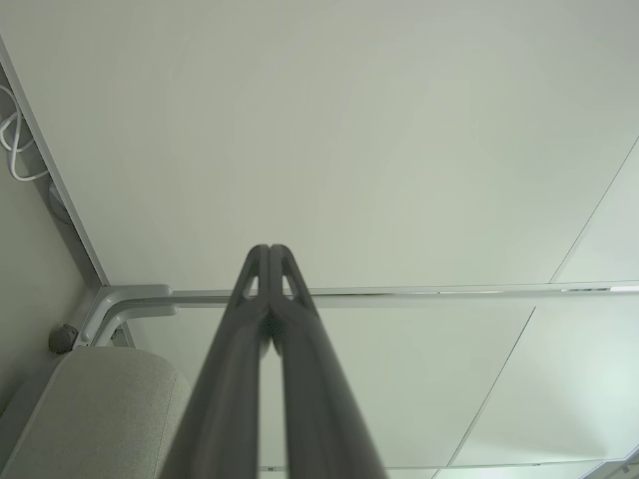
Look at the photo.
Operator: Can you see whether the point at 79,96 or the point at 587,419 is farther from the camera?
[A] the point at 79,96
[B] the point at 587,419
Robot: B
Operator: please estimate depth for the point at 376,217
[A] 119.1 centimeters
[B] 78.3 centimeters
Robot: B
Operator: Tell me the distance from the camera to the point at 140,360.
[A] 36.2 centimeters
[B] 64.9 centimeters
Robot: B
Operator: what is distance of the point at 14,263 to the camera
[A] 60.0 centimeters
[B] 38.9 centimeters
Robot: A
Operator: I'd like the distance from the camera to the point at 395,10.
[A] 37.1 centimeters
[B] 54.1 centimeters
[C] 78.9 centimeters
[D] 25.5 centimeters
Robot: B
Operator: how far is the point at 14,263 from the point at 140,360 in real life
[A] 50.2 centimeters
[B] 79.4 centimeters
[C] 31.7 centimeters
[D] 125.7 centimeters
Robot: C
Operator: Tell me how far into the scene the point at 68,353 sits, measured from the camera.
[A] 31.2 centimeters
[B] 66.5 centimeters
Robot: B
